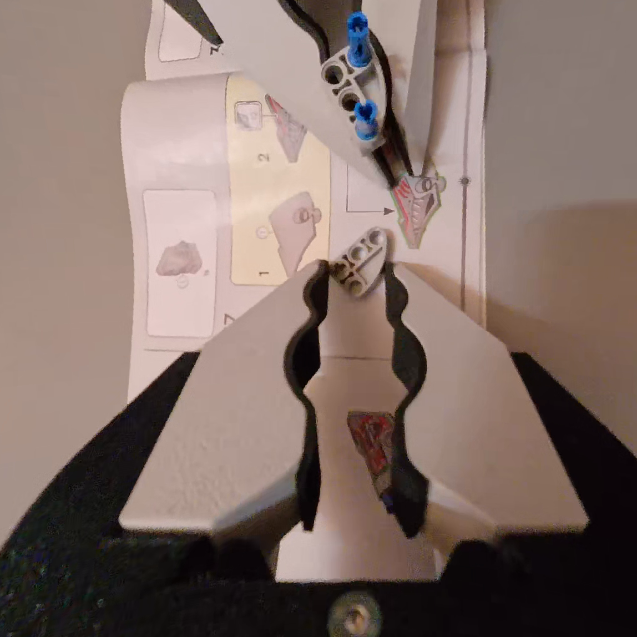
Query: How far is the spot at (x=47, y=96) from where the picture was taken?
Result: Depth: 194 mm.
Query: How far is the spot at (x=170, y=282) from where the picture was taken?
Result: Depth: 174 mm.
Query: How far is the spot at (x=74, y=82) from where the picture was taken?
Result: Depth: 191 mm.
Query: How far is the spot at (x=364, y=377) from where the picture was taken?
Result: Depth: 154 mm.
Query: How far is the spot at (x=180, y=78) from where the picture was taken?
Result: Depth: 173 mm.
